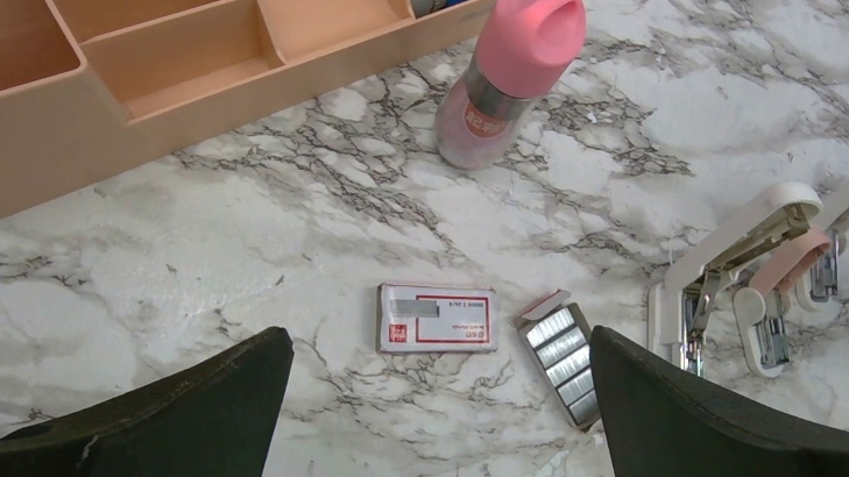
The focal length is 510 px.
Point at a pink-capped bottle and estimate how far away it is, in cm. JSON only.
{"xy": [532, 36], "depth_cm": 20.4}
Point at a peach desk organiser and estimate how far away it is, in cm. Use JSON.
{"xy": [118, 75], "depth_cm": 24.5}
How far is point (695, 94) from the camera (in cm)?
39.6
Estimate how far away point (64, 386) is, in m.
0.244
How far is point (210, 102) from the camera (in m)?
0.257
